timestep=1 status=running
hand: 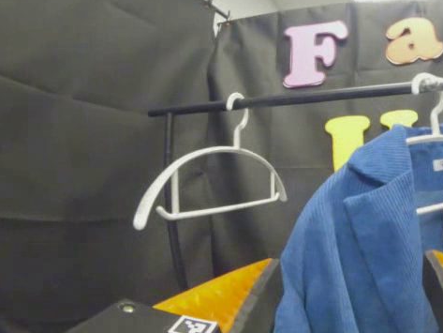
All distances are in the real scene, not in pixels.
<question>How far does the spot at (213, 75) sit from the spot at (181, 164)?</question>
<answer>39.0 inches</answer>
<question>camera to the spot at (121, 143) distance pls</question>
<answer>37.4 inches</answer>
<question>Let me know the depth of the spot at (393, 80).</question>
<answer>34.2 inches</answer>
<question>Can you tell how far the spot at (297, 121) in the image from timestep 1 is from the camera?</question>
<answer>40.8 inches</answer>
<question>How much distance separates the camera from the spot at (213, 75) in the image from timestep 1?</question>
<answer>48.9 inches</answer>
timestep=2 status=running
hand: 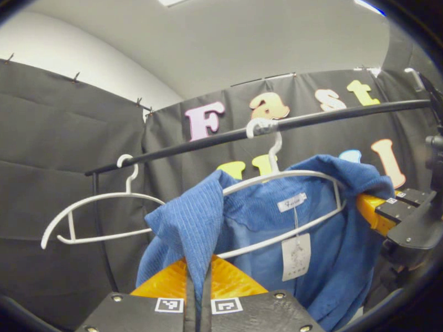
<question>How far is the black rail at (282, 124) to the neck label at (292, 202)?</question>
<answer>5.0 inches</answer>
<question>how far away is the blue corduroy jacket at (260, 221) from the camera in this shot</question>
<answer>8.9 inches</answer>
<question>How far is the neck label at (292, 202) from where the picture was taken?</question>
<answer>9.3 inches</answer>
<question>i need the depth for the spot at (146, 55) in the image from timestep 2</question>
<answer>67.2 inches</answer>
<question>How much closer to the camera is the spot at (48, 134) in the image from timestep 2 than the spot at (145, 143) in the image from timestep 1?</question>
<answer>18.2 inches</answer>
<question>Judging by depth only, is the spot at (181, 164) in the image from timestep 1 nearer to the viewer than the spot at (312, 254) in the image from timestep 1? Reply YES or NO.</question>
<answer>NO</answer>
